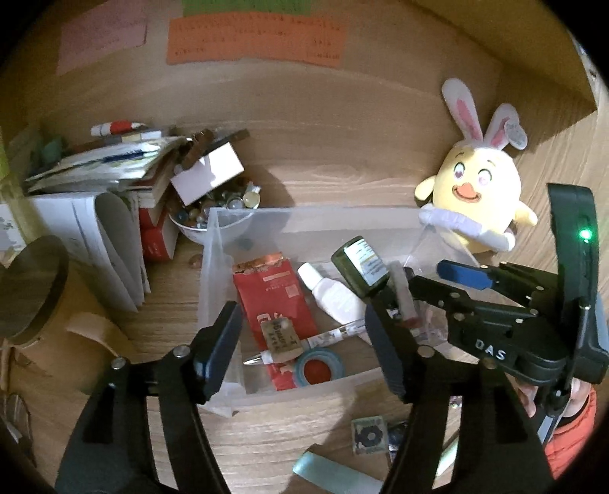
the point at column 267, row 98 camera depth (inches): 9.4
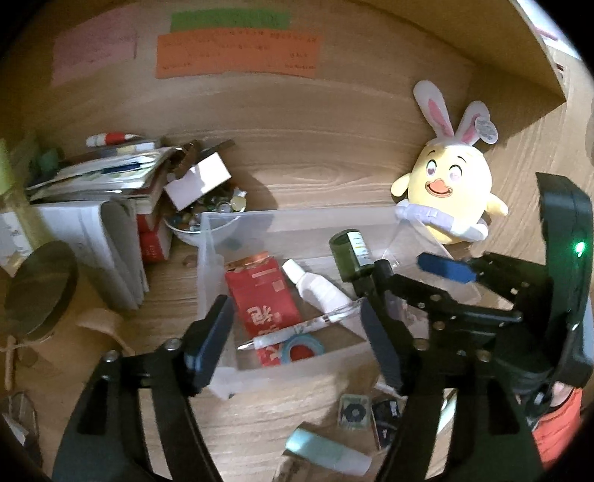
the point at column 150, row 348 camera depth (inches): 6.9
